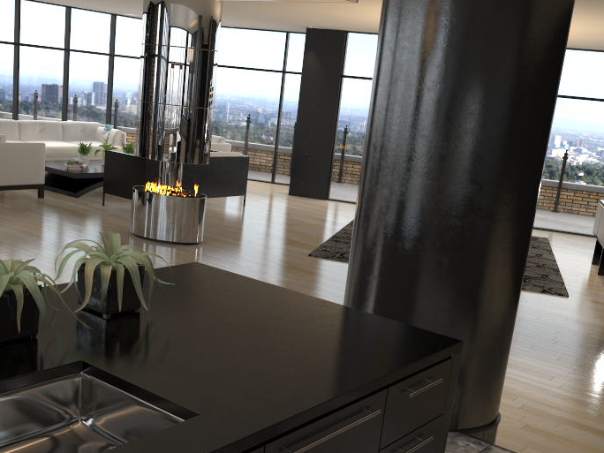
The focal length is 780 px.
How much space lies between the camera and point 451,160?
360 centimetres

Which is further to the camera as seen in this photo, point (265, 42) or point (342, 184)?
point (265, 42)

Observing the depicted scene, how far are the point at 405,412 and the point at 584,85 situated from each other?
1086 centimetres

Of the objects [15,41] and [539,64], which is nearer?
[539,64]

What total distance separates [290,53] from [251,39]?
0.80m

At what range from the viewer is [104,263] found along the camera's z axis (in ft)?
7.69

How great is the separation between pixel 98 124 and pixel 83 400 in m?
12.3

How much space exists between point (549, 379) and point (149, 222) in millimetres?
4647

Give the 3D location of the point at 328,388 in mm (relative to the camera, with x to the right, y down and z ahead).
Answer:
(68, 411, 1958)

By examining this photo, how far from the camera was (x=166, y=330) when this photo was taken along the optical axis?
7.41 feet

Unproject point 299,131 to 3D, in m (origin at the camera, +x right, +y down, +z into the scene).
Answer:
(-0.05, -1.58, 13.12)

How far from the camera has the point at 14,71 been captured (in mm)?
12549

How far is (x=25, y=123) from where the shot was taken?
40.9 ft

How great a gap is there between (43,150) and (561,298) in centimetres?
674

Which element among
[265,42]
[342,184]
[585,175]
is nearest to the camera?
[585,175]

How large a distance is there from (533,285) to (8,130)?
8348 mm

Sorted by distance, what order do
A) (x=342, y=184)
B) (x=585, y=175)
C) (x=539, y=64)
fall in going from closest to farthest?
(x=539, y=64)
(x=585, y=175)
(x=342, y=184)

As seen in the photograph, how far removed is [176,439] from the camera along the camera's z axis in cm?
158

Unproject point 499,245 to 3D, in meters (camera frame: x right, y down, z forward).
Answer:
(0.93, 0.09, 3.74)

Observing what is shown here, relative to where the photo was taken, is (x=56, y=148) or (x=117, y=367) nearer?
(x=117, y=367)

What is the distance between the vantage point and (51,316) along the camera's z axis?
2266 millimetres

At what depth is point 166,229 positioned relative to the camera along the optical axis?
8.43 metres

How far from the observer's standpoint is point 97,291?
2327mm
